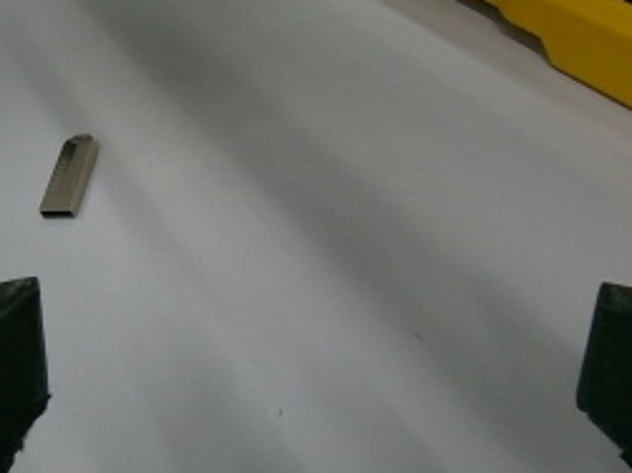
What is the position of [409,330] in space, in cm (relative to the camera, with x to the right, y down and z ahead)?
(2.5, 2.6, 15.5)

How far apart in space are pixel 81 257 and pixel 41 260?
1.4cm

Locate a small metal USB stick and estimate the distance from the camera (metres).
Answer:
(69, 177), 0.191 metres

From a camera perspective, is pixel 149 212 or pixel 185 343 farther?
pixel 149 212

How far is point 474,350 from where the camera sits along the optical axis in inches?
5.91

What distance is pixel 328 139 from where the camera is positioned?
7.94 inches

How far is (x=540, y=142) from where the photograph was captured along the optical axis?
0.194m

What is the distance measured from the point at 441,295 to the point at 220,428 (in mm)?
72

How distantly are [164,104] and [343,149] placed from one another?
7.7 centimetres

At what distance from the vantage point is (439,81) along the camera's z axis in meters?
0.216

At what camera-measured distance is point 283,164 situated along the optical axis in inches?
7.69

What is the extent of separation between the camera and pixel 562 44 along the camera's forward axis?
21.3cm

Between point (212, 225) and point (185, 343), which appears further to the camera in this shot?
point (212, 225)

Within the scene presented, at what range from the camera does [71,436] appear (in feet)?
0.455

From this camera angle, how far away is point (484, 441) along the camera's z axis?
136mm

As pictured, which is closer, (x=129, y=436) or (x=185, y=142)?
(x=129, y=436)

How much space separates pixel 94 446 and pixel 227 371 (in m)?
0.040

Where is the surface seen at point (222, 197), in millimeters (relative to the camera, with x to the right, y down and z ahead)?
(-32, -13, 188)
